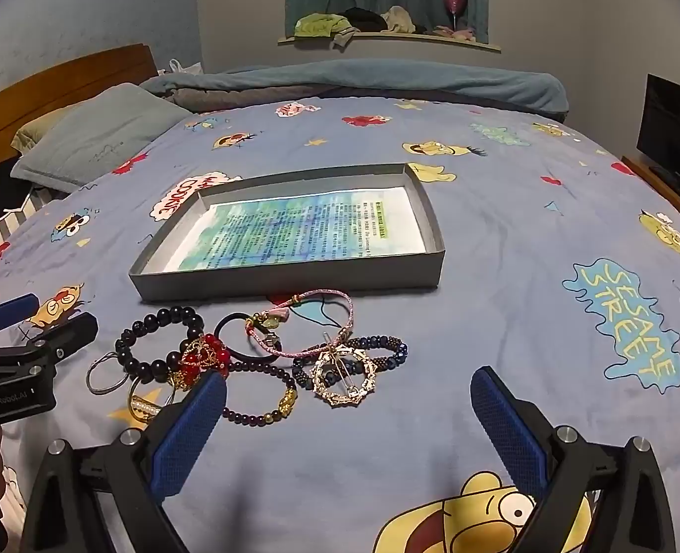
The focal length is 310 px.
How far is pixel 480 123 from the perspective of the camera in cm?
67.9

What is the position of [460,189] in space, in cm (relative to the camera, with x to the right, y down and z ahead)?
(16.2, -11.9, 37.8)

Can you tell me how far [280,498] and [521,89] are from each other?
1298 mm

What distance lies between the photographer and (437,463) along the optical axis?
0.138 metres

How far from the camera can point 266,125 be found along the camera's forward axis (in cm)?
74.5

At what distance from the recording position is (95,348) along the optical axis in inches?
8.59

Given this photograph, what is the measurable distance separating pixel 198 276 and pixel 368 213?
0.197 meters

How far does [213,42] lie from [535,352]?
270.8cm

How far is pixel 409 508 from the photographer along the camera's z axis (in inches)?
4.80

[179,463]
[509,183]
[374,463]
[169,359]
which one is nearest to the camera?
[179,463]

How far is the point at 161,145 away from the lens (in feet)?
2.395

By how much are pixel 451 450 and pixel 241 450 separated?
0.123 m

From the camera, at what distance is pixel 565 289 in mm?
225

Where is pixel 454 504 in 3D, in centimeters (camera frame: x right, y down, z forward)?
(6.0, 12.0, 11.9)

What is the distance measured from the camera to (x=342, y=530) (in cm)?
11.6

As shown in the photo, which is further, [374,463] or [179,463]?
[374,463]

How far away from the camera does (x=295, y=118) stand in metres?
0.781

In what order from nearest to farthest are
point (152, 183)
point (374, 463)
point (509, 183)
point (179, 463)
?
point (179, 463)
point (374, 463)
point (509, 183)
point (152, 183)

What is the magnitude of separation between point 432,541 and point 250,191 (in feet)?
1.364

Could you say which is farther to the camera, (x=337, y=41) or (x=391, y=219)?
(x=337, y=41)

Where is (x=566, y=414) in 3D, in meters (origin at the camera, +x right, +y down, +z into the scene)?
(0.146, 0.088, 0.141)

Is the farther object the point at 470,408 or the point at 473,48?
the point at 473,48

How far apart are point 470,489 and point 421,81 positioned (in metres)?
1.195
